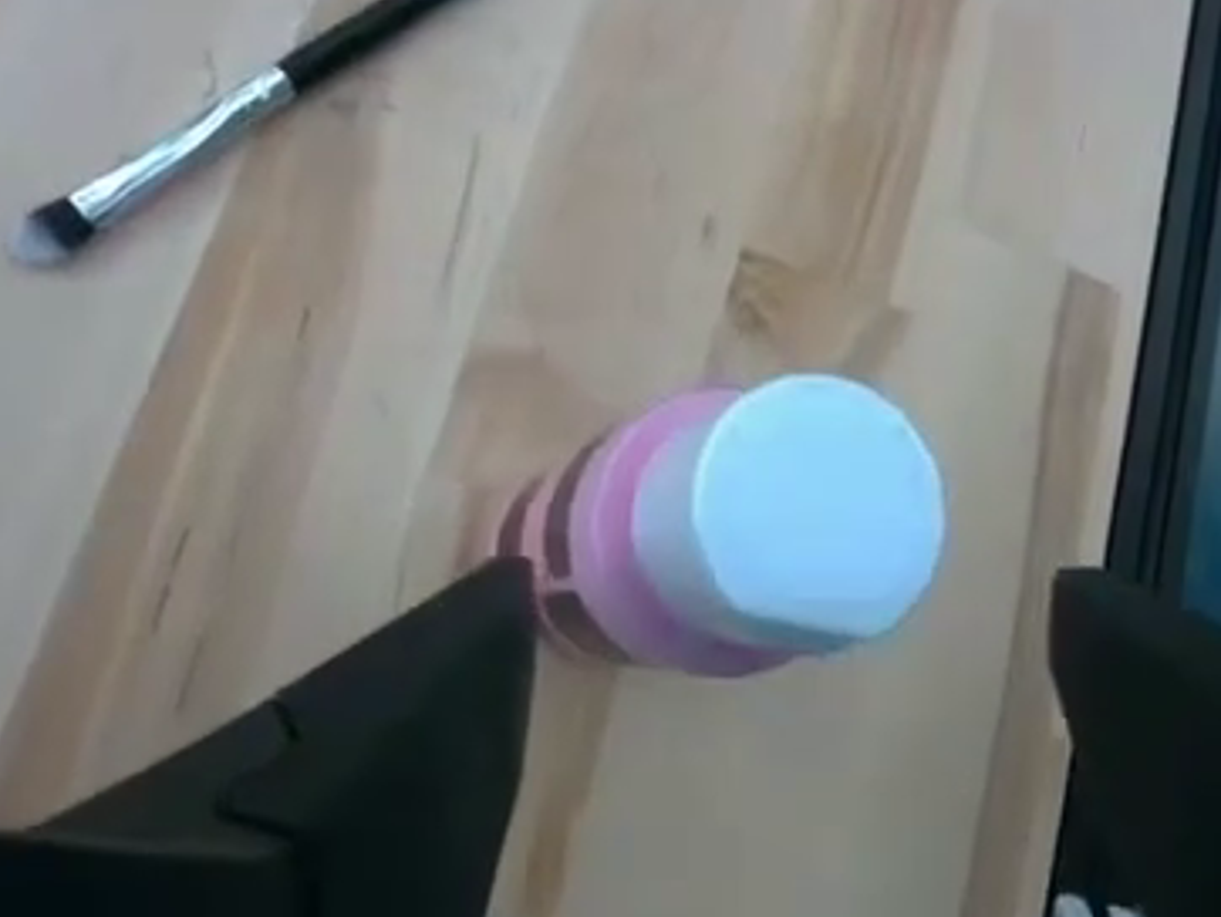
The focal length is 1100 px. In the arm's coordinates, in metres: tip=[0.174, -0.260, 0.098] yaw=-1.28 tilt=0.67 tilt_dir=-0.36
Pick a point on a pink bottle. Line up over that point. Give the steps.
Pink bottle: at (723, 524)
Going straight down, the gripper lands at: (798, 608)
Error right in the image: about -0.005 m
Error up in the image: about 0.009 m
Image right, in the arm's axes = (cos(yaw), sin(yaw)) = (cos(-1.28), sin(-1.28)) = (0.287, -0.958)
Image up, in the arm's axes = (-sin(yaw), cos(yaw)) = (0.958, 0.287)
Move = error right * image right + error up * image up = -0.005 * (0.287, -0.958) + 0.009 * (0.958, 0.287) = (0.007, 0.007) m
Target = tip + move = (0.174, -0.260) + (0.007, 0.007) = (0.181, -0.253) m
Length of the move = sqrt(0.007^2 + 0.007^2) = 0.010 m
Lined up to begin with (within 0.02 m)? 0.010 < 0.02, so yes
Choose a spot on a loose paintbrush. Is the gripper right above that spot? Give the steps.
Loose paintbrush: at (355, 38)
Going straight down, the gripper lands at: (798, 608)
Error right in the image: about -0.035 m
Error up in the image: about 0.100 m
Image right, in the arm's axes = (cos(yaw), sin(yaw)) = (cos(-1.28), sin(-1.28)) = (0.287, -0.958)
Image up, in the arm's axes = (-sin(yaw), cos(yaw)) = (0.958, 0.287)
Move = error right * image right + error up * image up = -0.035 * (0.287, -0.958) + 0.100 * (0.958, 0.287) = (0.086, 0.062) m
Target = tip + move = (0.174, -0.260) + (0.086, 0.062) = (0.260, -0.198) m
Length of the move = sqrt(0.086^2 + 0.062^2) = 0.106 m
Lined up (within 0.02 m)? 0.106 >= 0.02, so no
